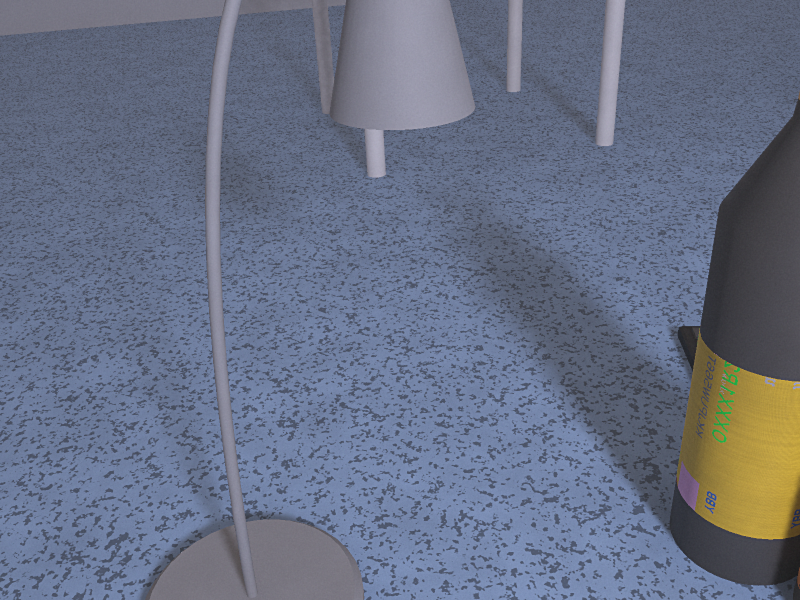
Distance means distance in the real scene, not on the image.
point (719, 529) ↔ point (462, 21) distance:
2.082 metres
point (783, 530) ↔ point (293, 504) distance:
0.327 metres
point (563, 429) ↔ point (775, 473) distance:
0.206 metres
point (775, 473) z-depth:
0.455 metres
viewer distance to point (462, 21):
2.335 metres
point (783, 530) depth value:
0.475 metres
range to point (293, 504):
0.581 metres
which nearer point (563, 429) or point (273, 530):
point (273, 530)
